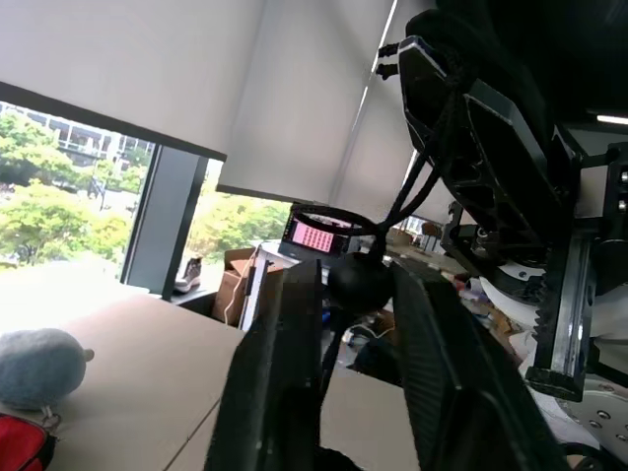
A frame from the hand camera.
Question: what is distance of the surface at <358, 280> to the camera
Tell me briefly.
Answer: Depth: 0.101 meters.

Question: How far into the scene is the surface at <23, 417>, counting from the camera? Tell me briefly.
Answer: 0.293 meters or so.

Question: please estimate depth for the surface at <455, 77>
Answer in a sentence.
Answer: The camera is 0.095 meters from the surface at <455, 77>.

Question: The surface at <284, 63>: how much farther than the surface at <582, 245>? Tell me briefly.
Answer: 0.896 meters more distance.

